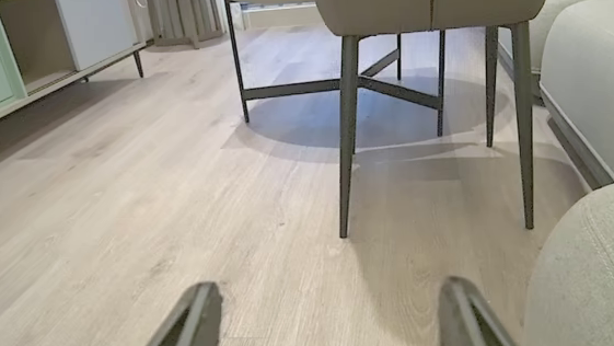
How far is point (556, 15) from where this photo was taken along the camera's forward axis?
5.097ft

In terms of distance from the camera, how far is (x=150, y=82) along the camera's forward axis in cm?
271.3

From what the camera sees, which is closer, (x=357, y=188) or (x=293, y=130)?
(x=357, y=188)

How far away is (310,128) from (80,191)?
28.59 inches

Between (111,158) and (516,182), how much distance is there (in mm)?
1255

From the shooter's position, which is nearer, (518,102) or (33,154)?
(518,102)

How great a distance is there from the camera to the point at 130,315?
0.979 meters

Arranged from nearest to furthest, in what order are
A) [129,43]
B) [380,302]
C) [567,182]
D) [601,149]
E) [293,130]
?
[380,302]
[601,149]
[567,182]
[293,130]
[129,43]

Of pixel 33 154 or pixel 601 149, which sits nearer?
pixel 601 149

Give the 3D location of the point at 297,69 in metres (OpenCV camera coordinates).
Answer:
(-0.048, -0.497, 2.642)

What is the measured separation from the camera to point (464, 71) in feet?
6.867

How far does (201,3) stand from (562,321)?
3.301 meters

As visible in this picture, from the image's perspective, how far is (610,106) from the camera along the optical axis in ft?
3.381

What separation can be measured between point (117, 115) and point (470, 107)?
55.30 inches

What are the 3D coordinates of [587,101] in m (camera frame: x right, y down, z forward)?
(0.615, -0.158, 1.172)

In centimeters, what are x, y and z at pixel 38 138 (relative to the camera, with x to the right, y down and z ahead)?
(-103.4, -13.1, 211.0)

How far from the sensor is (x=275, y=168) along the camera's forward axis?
1526 millimetres

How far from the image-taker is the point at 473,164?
1.363m

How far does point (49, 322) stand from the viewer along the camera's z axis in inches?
39.27

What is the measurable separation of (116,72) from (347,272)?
2418 millimetres

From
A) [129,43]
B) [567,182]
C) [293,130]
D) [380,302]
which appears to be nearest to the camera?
[380,302]

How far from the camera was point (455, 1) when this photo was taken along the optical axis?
93.8cm

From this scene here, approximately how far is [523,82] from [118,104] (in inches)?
73.95
